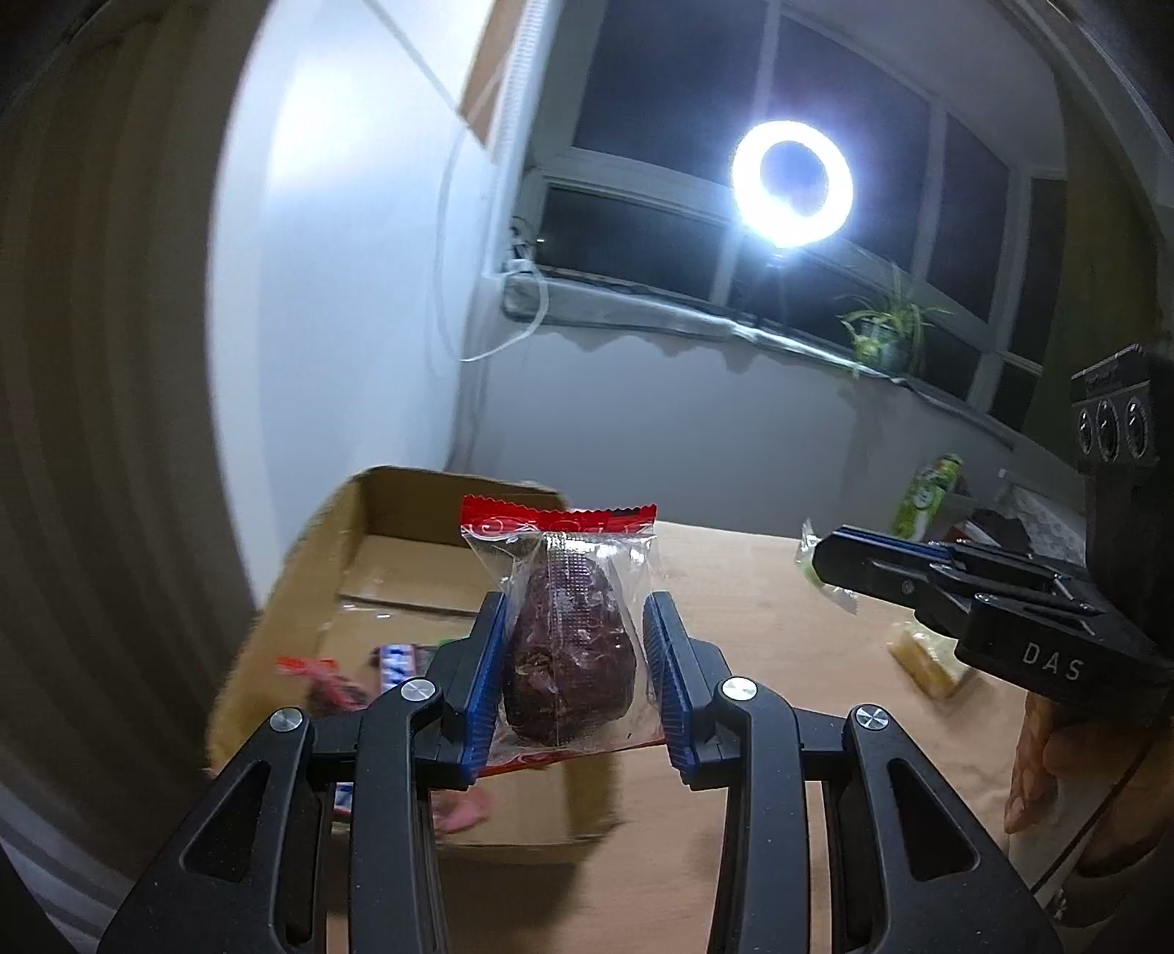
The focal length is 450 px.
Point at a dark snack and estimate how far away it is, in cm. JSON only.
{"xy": [569, 680], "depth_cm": 8.8}
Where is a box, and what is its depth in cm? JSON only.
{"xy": [385, 548], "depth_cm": 32.3}
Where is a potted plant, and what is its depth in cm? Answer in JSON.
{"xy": [886, 329], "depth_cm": 73.6}
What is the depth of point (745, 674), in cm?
28.6
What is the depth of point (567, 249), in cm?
135.8
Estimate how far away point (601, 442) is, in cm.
84.2
